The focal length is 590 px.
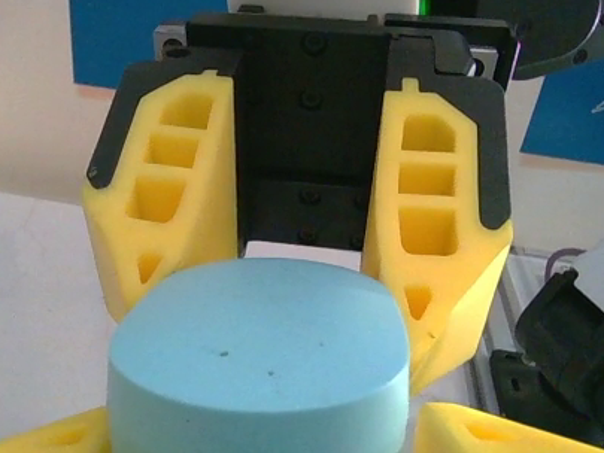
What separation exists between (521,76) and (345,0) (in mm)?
106

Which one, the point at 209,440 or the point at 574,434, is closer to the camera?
the point at 209,440

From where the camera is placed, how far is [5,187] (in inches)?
31.25

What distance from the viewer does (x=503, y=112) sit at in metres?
0.12

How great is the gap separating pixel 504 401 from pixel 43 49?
63.2 centimetres

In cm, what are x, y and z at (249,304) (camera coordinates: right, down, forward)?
(-0.8, 1.1, 8.4)

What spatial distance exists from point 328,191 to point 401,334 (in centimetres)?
9.2

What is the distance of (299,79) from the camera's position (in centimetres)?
15.1

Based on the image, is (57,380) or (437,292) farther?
(57,380)

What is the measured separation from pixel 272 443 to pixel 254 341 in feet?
0.05

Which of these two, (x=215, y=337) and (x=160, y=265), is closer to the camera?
(x=215, y=337)

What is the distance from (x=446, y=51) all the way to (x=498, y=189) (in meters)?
0.04

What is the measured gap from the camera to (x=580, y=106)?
0.66 m

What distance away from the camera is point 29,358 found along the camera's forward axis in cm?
48.9

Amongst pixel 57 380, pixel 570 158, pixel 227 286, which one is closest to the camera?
pixel 227 286

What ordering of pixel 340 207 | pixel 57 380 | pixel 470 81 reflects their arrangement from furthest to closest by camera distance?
pixel 57 380
pixel 340 207
pixel 470 81

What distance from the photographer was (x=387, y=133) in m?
0.12

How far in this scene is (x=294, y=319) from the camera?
0.265ft

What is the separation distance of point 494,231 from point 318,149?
0.07 metres

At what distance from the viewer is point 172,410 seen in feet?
0.21

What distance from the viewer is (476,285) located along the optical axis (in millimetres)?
105

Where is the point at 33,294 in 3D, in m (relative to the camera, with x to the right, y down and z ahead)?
(-0.262, 0.066, 0.558)

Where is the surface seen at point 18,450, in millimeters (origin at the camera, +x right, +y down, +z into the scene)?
(-36, 28, 72)
